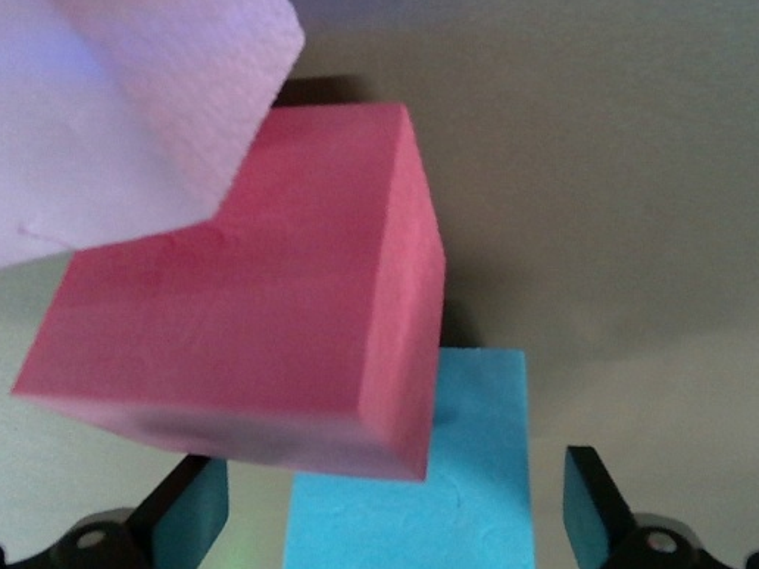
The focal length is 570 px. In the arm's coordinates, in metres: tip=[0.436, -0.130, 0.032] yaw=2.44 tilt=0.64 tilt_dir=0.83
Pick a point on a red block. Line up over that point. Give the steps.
Red block: pixel (253, 327)
Where the gripper would land: (406, 362)
Offset right in the picture ≈ -0.015 m
Offset up in the picture ≈ 0.091 m
Picture right, in the arm's axes = (cos(yaw), sin(yaw)) = (cos(2.44), sin(2.44)) = (-0.764, 0.645)
Picture up, in the arm's axes = (-sin(yaw), cos(yaw)) = (-0.645, -0.764)
Move = offset right × picture right + offset up × picture up = -0.015 × (-0.764, 0.645) + 0.091 × (-0.645, -0.764) = (-0.047, -0.079) m
New position = tip + move = (0.436, -0.130) + (-0.047, -0.079) = (0.389, -0.209) m
Length of the move = √((-0.047)² + (-0.079)²) = 0.092 m
Already lined up (within 0.02 m)? 0.092 ≥ 0.02, so no
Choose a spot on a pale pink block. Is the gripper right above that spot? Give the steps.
Pale pink block: pixel (108, 62)
Where the gripper would land: (406, 362)
Offset right in the picture ≈ -0.022 m
Offset up in the picture ≈ 0.130 m
Picture right, in the arm's axes = (cos(yaw), sin(yaw)) = (cos(2.44), sin(2.44)) = (-0.764, 0.645)
Picture up, in the arm's axes = (-sin(yaw), cos(yaw)) = (-0.645, -0.764)
Move = offset right × picture right + offset up × picture up = -0.022 × (-0.764, 0.645) + 0.130 × (-0.645, -0.764) = (-0.067, -0.114) m
New position = tip + move = (0.436, -0.130) + (-0.067, -0.114) = (0.369, -0.244) m
Length of the move = √((-0.067)² + (-0.114)²) = 0.132 m
Lined up (within 0.02 m)? 0.132 ≥ 0.02, so no
